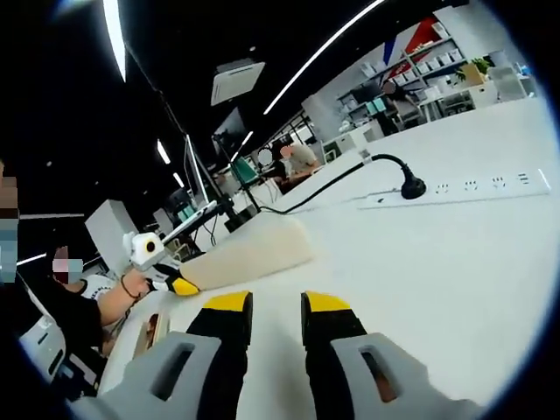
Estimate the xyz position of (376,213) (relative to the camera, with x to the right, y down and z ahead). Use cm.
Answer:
(13.2, 0.5, 22.1)

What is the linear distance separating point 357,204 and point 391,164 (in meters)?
0.165

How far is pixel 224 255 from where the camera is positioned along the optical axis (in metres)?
0.249

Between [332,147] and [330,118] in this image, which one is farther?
[330,118]

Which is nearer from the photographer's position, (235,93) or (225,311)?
(225,311)

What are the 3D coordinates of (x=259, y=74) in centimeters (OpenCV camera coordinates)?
(-33.8, -247.4, 272.4)

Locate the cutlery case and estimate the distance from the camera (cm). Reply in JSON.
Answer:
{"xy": [150, 337], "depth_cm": 17.1}

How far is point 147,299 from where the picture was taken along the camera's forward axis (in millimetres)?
418

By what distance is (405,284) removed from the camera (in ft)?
0.343

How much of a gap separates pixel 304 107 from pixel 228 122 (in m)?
4.420

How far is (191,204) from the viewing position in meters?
3.747

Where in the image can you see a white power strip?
(464, 187)

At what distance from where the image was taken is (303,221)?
13.86 inches

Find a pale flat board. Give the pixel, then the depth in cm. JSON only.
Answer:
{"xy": [248, 252], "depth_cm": 23.6}

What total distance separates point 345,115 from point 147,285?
5500 mm

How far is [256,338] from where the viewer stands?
5.40 inches

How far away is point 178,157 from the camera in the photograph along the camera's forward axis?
4.507 m

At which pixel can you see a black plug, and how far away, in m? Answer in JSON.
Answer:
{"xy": [411, 186], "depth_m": 0.186}

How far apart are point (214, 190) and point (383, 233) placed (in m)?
0.653

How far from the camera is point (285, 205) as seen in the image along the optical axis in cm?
56.1

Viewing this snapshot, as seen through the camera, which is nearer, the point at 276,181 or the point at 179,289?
the point at 179,289
